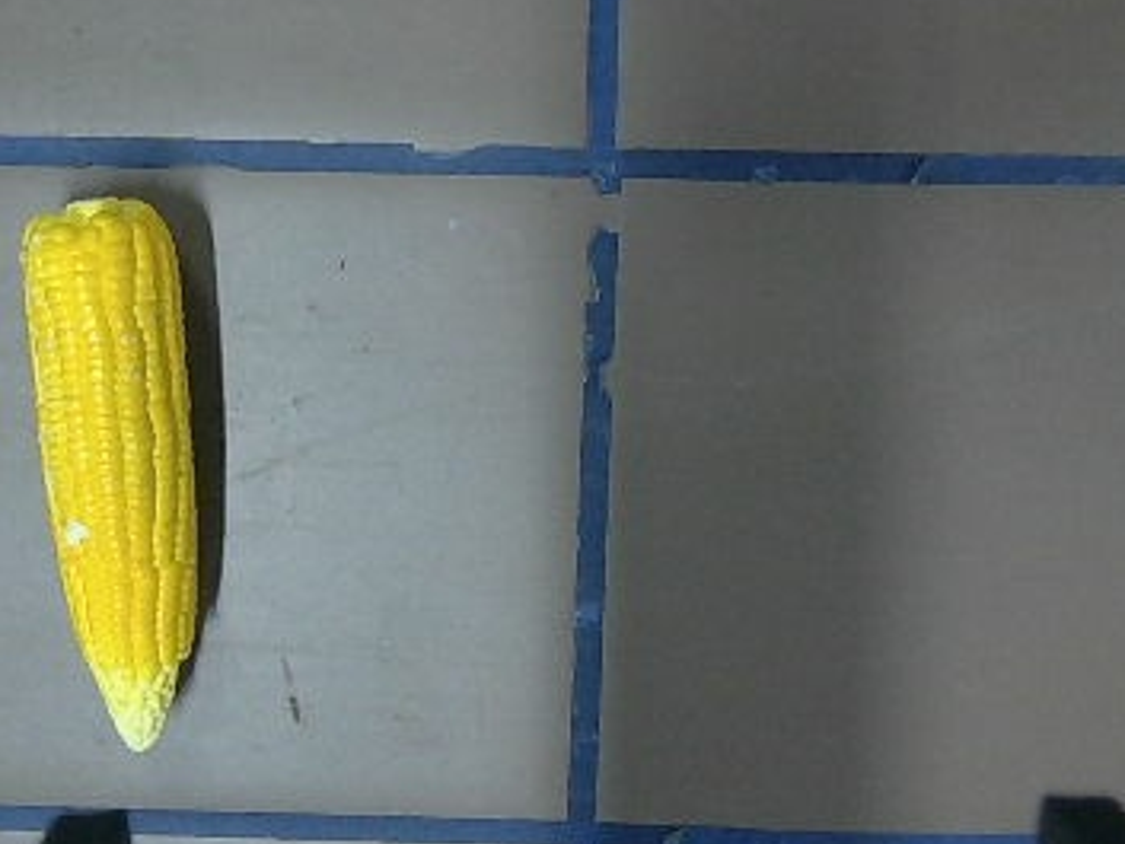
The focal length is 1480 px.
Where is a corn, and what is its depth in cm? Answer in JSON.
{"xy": [106, 323], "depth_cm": 45.9}
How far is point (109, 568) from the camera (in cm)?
47.1
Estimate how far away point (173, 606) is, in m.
0.481
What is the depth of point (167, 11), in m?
0.484
